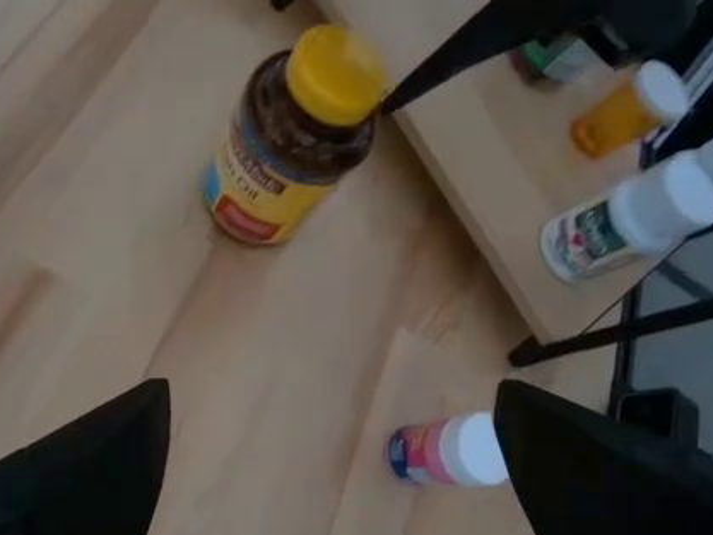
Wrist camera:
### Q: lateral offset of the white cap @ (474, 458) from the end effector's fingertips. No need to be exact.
Right 86 mm.

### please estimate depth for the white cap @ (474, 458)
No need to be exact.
289 mm.

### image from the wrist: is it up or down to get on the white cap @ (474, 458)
Down.

